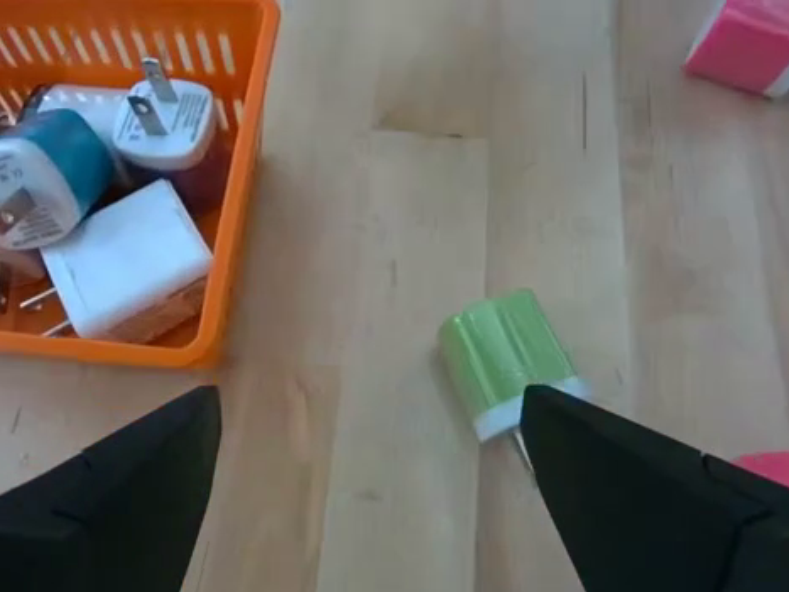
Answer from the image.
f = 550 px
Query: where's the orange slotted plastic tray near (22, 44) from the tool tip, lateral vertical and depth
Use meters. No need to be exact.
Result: 0.11 m left / 0.08 m up / 0.10 m forward
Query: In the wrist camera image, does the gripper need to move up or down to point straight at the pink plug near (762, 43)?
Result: up
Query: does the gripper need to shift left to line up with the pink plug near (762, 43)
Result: nope
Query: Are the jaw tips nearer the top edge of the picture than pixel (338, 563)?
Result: yep
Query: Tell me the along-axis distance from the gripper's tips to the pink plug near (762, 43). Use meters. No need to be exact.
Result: roughly 0.10 m
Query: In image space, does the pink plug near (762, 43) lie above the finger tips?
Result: yep
